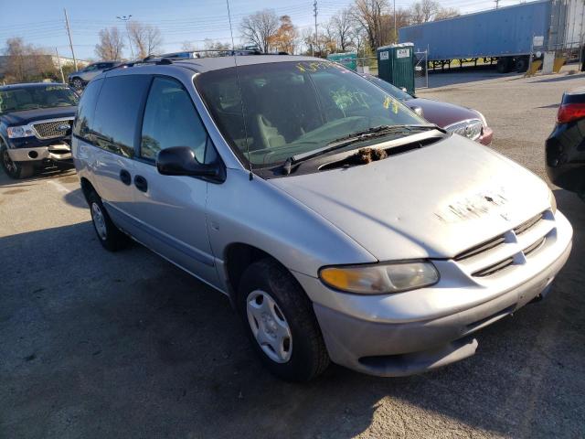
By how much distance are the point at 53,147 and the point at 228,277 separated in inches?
315

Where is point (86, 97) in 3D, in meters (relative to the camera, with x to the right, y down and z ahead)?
(-2.22, -1.32, 5.01)

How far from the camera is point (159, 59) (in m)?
3.88

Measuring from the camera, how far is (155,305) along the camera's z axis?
12.5ft

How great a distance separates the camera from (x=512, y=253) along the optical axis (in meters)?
2.30

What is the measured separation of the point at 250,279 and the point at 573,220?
3452 millimetres

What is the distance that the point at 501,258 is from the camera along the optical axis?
2.26 meters

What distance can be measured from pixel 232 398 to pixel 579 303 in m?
2.36

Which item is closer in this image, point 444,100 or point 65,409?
point 65,409

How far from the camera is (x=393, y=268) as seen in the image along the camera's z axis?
6.91ft

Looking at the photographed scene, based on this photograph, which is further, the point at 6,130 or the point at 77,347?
the point at 6,130

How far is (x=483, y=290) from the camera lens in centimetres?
215

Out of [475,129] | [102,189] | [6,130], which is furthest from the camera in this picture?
[6,130]

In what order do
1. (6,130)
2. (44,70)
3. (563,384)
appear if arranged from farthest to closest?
(44,70) → (6,130) → (563,384)

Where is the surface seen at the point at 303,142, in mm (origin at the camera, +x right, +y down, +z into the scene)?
(68, -503, 3023)

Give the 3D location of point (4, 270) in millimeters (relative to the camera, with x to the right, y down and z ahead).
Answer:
(-3066, 539, 4938)

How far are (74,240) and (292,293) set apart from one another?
4178mm

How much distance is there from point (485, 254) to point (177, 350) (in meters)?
2.07

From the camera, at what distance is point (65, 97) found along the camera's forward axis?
10.8 m

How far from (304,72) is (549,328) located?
8.00ft

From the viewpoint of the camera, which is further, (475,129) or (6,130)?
(6,130)

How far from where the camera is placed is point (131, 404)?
8.75 ft

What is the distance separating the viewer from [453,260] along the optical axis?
7.07 ft
